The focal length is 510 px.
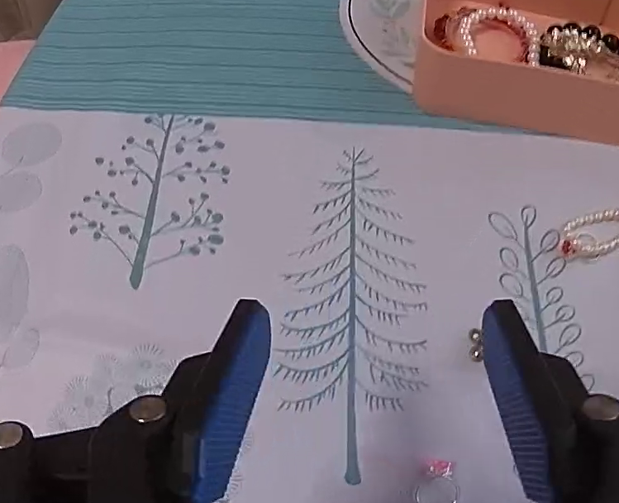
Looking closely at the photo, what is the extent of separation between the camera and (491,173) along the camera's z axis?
0.248m

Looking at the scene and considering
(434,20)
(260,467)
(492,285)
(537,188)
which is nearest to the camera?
(260,467)

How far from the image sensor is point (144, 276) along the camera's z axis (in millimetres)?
226

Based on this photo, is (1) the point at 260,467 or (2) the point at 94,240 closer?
(1) the point at 260,467

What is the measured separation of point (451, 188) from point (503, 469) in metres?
0.137

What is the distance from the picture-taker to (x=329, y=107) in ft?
0.895

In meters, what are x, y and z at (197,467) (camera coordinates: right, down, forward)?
(-0.018, 0.034, 0.074)

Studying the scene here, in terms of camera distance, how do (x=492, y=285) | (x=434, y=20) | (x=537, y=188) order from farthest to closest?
(x=434, y=20), (x=537, y=188), (x=492, y=285)

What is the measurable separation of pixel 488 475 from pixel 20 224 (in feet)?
0.822

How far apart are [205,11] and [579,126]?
0.842 ft

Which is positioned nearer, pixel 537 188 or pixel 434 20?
pixel 537 188

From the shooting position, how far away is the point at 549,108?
243mm

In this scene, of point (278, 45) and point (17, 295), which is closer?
point (17, 295)

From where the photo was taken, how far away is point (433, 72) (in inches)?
9.57

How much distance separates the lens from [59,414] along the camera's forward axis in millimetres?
195

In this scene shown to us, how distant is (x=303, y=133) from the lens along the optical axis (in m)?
0.264

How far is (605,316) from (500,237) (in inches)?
2.53

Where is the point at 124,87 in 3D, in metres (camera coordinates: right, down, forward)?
(-0.116, -0.096, 0.287)

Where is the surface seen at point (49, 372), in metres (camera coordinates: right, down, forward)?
(-0.117, 0.058, 0.204)

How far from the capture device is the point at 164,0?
33.2 cm

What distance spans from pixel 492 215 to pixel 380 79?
0.108m

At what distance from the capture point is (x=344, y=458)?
0.186 metres

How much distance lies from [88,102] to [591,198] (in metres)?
0.296
